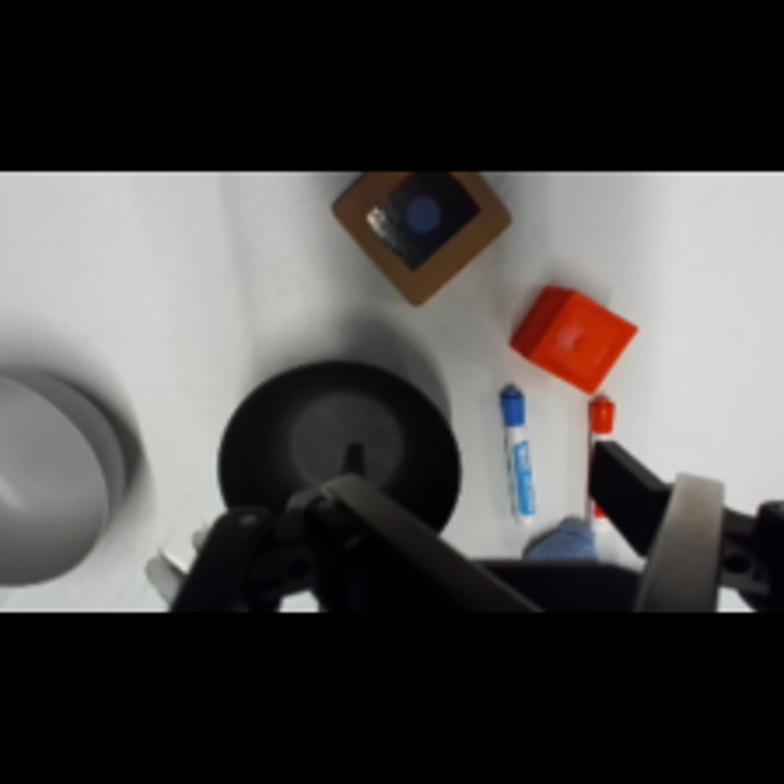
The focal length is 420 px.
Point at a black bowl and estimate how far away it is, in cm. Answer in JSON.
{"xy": [313, 425], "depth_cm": 35.2}
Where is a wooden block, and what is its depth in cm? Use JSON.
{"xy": [421, 229], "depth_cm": 28.1}
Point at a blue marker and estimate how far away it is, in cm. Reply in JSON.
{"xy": [519, 446], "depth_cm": 34.9}
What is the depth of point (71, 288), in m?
0.325
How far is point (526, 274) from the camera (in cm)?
32.4
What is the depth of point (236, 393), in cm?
34.8
